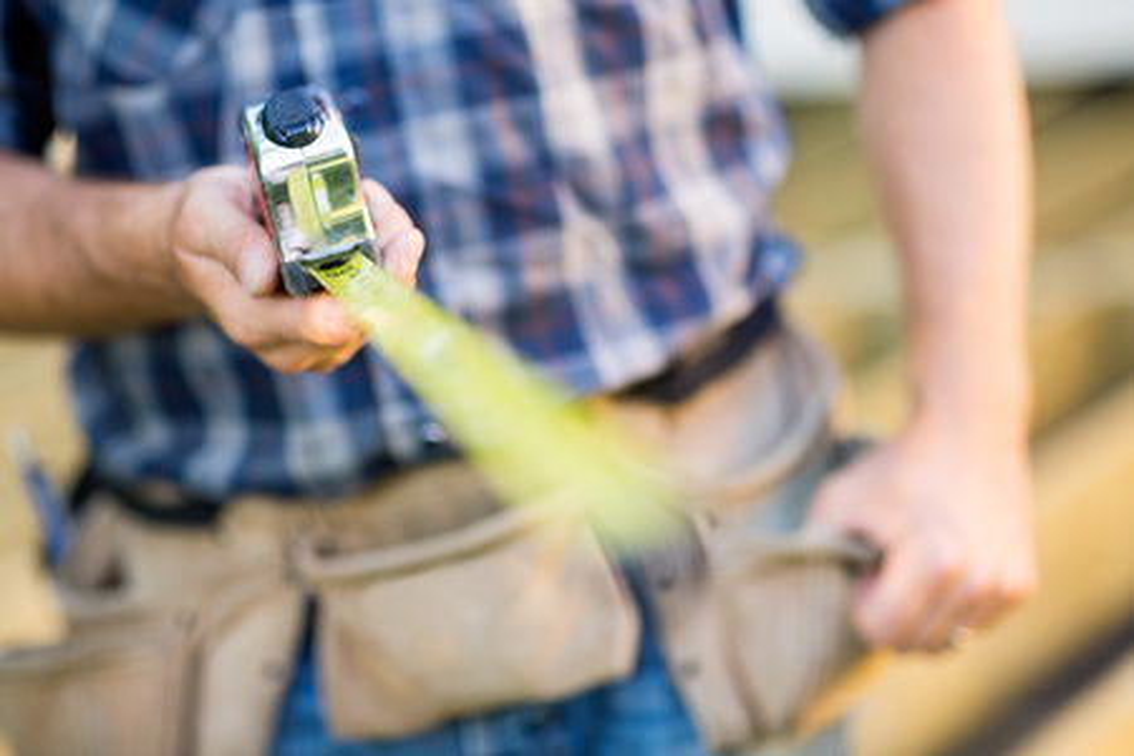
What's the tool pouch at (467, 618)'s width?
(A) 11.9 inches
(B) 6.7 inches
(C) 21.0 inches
B
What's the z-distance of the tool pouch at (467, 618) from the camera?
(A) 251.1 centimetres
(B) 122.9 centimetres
B
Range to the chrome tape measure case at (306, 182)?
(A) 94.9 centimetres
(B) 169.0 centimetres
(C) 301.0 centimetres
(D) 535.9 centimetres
A
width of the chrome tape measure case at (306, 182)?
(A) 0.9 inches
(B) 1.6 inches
B
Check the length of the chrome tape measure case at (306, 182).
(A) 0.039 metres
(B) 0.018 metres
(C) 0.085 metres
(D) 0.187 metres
C
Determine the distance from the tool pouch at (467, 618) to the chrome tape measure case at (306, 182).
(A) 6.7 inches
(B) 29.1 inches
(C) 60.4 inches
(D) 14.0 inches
D
